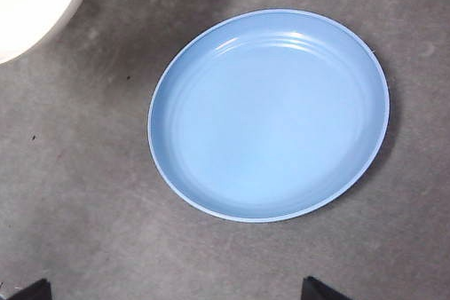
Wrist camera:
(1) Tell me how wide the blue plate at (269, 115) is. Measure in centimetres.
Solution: Best guess: 19.8 cm.
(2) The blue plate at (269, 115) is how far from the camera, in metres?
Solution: It's about 0.358 m away.
